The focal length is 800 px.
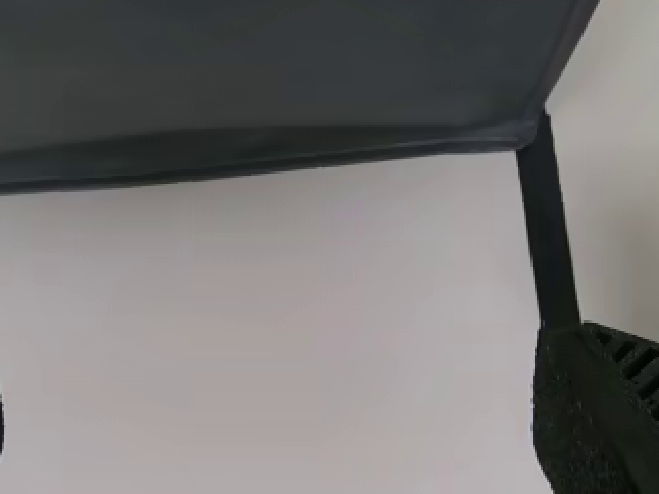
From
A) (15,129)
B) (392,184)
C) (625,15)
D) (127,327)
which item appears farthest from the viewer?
(625,15)

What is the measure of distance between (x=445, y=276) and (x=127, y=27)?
0.589 feet

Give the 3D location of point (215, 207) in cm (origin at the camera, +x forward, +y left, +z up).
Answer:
(38.4, 5.4, 1.9)

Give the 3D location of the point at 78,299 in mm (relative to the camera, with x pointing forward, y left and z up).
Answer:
(369, 116, -24)

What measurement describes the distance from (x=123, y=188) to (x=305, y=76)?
4.75 inches

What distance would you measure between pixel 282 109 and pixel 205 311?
3.87 inches

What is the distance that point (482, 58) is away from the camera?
1.054 ft

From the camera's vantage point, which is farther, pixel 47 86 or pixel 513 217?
pixel 513 217

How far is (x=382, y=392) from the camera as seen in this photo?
1.157 ft

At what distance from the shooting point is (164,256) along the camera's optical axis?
37.6cm

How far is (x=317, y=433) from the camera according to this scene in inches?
13.65

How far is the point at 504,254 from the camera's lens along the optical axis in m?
0.375

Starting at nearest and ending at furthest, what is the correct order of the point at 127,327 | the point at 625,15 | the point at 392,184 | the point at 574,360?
the point at 574,360, the point at 127,327, the point at 392,184, the point at 625,15

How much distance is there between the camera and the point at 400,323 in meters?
0.364

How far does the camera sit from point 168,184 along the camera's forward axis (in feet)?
1.272

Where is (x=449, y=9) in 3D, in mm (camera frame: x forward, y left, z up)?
(285, -42, 82)

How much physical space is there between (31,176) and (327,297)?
0.150 meters

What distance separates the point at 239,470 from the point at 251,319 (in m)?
0.068

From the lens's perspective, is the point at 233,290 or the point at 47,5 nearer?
the point at 47,5

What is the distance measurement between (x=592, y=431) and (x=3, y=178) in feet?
1.124

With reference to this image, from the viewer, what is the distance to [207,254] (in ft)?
1.233

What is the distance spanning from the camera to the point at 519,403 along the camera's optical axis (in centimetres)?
35.1
